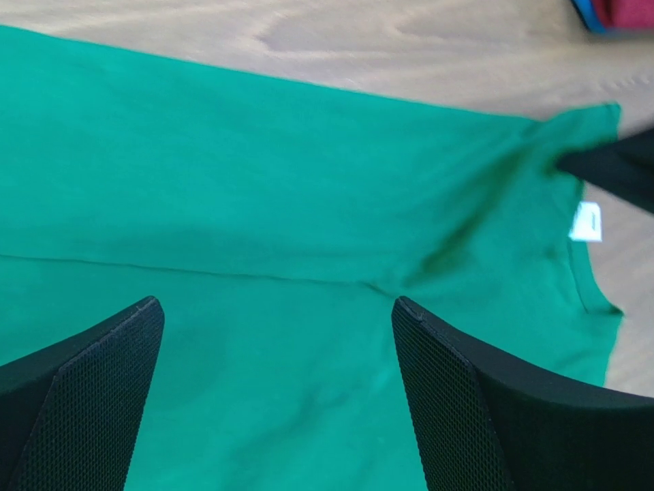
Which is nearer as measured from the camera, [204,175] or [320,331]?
[204,175]

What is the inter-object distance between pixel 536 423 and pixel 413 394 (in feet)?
0.21

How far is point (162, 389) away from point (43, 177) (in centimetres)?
13.1

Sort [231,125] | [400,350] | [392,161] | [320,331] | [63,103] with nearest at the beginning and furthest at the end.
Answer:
[400,350] < [63,103] < [231,125] < [320,331] < [392,161]

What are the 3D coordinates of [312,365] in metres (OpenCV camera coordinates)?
(-0.010, 0.077, 0.284)

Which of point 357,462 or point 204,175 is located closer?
point 204,175

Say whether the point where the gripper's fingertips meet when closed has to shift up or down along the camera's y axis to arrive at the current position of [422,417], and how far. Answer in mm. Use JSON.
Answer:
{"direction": "down", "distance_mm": 24}

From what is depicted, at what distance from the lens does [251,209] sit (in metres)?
0.27

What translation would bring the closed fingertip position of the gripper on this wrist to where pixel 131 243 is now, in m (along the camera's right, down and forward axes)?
(-0.092, -0.022, 0.090)

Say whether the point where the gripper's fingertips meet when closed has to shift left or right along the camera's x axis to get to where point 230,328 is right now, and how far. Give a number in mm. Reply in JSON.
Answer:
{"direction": "left", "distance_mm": 41}

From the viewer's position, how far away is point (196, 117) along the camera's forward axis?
0.841ft

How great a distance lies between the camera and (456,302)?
0.34 meters

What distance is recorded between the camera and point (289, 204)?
28.1 cm

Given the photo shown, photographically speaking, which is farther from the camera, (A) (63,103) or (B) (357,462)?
(B) (357,462)

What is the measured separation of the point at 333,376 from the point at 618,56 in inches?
16.09

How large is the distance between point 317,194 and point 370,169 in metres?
0.05

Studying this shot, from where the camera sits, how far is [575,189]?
39.7 centimetres

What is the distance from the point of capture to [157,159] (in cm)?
24.6

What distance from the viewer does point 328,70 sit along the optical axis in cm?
30.1

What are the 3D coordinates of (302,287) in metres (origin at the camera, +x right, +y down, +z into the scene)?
(-0.016, 0.027, 0.283)

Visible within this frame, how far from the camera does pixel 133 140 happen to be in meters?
0.24

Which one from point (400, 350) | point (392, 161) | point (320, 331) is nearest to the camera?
point (400, 350)

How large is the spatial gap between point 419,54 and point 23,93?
262 mm

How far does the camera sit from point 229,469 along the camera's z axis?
0.26 meters

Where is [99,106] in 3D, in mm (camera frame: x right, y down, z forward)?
(-124, -76, 233)

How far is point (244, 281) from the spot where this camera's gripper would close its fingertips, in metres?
0.12

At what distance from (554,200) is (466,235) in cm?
9.8
